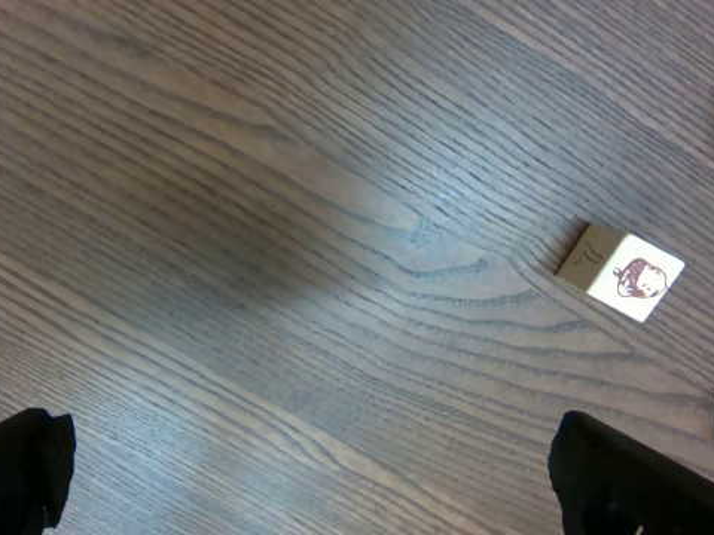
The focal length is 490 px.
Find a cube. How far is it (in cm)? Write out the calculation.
Location: (616, 266)
Opposite edges: (603, 302), (638, 238)
Span in pixels = √((638 − 603)² + (302 − 238)²) = 73 px
True span ≈ 3.0 cm
Distance from the camera = focal length × true span / span in pixels = 490 × 3.0 / 73 = 20.1 cm
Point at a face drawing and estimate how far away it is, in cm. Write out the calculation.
Location: (643, 283)
Opposite edges: (619, 278), (665, 278)
Span in pixels = 665 − 619 = 46 px
True span ≈ 2.0 cm
Distance from the camera = focal length × true span / span in pixels = 490 × 2.0 / 46 = 21.3 cm
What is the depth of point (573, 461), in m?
0.086
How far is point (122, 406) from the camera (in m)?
0.257
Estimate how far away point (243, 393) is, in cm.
25.5
